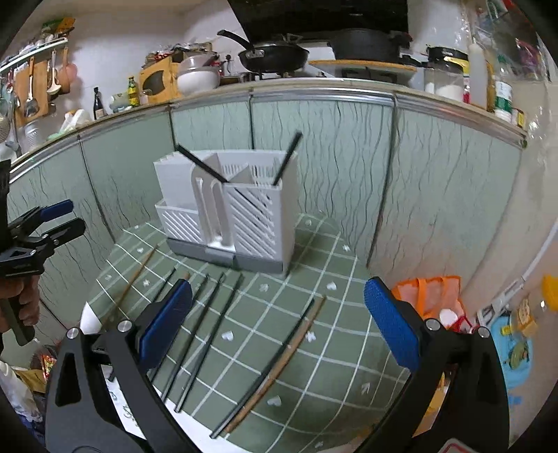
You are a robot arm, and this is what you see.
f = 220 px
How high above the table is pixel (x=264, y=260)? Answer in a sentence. Relative to the table, the height of pixel (x=264, y=260) is 3.5 cm.
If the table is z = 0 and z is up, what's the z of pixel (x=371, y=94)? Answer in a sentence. Relative to the table, the height of pixel (x=371, y=94) is 28.7 cm.
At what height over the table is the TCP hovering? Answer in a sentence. The fingertips are 16.4 cm off the table.
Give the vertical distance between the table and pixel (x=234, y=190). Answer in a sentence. Relative to the table, the height of pixel (x=234, y=190) is 15.1 cm.
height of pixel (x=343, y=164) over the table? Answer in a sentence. Pixel (x=343, y=164) is 7.2 cm above the table.
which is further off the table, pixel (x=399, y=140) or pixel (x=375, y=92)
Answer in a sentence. The one that's higher is pixel (x=375, y=92).
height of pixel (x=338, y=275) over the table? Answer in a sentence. Measured up from the table, pixel (x=338, y=275) is at 0.0 cm.
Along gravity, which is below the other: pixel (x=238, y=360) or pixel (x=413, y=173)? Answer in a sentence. The one that's lower is pixel (x=238, y=360).
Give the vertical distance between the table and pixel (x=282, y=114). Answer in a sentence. Measured up from the table, pixel (x=282, y=114) is at 20.8 cm.
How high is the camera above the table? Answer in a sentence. The lens's height over the table is 26.6 cm.
